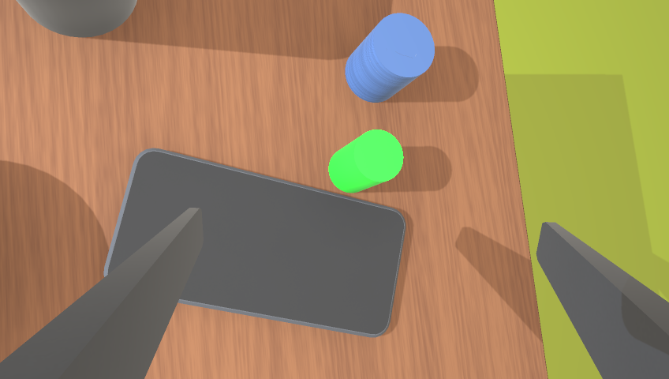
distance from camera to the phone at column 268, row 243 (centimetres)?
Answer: 28 centimeters.
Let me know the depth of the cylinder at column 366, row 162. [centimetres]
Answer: 26 centimeters.
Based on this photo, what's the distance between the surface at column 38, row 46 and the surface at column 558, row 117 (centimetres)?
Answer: 114 centimeters.
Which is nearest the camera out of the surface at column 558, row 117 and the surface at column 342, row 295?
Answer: The surface at column 342, row 295.
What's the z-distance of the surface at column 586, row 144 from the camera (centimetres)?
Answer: 121 centimeters.
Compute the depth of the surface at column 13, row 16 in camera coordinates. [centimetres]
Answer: 26 centimeters.
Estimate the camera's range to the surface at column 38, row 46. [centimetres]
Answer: 26 centimeters.
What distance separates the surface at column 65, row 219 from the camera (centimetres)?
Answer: 26 centimeters.
